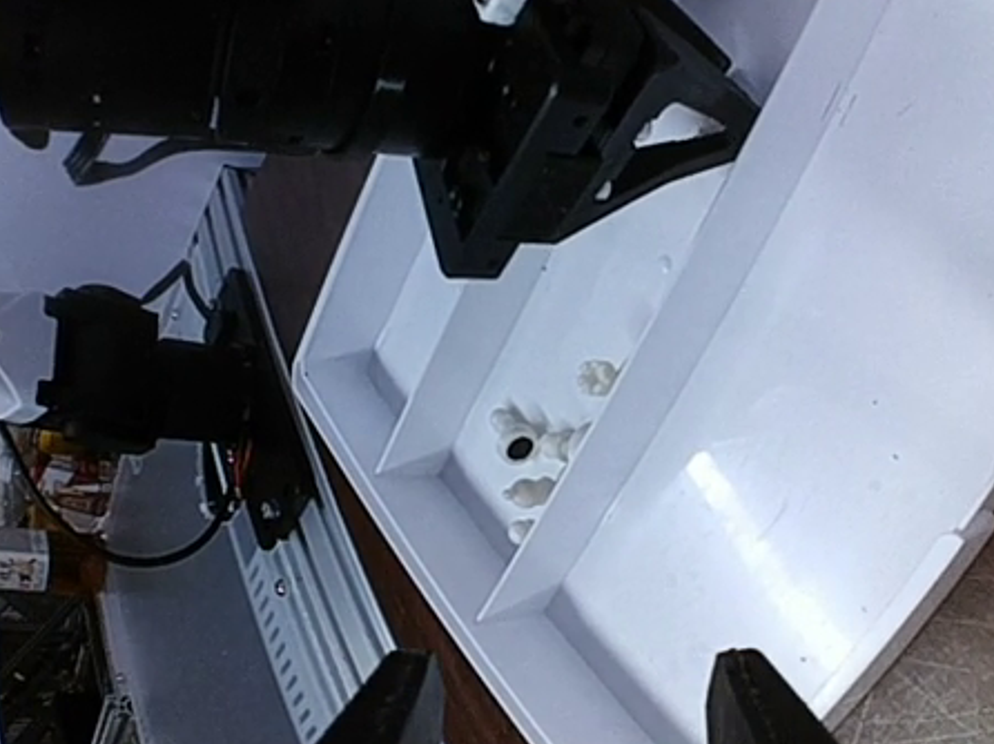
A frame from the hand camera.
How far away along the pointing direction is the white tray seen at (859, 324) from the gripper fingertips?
Roughly 11.4 cm.

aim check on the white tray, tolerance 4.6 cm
no

